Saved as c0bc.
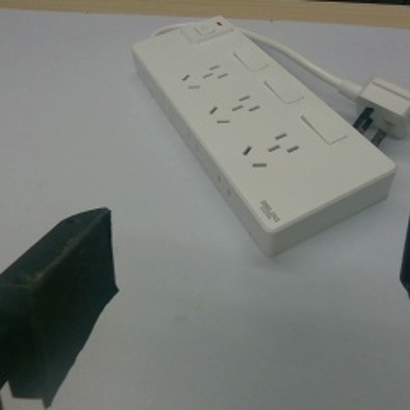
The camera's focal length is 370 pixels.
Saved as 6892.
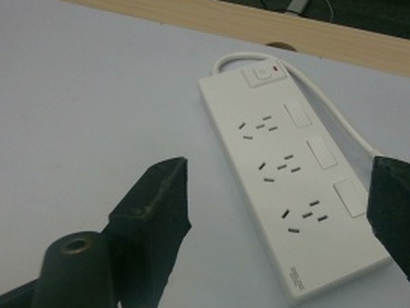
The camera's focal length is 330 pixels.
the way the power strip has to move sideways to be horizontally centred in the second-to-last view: left.
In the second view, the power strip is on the right.
